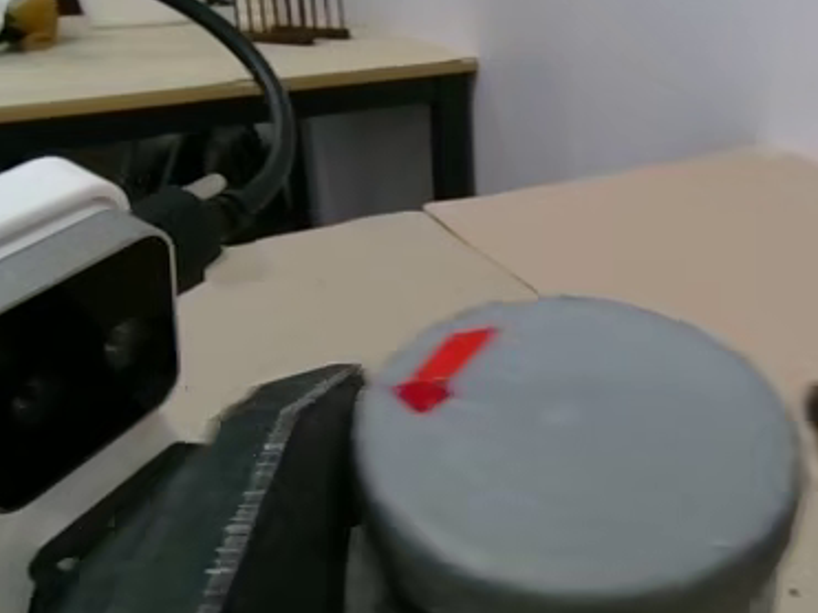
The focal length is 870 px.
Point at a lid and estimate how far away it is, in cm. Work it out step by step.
Location: (574, 437)
Edge pixels: (362, 477), (799, 477)
Apparent span = 799 − 362 = 437 px
Physical span ≈ 4.2 cm
Distance = focal length × physical span ÷ apparent span = 870 × 4.2 ÷ 437 = 8.4 cm
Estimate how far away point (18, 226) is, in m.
0.14
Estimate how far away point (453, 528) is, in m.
0.08
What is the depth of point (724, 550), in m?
0.08
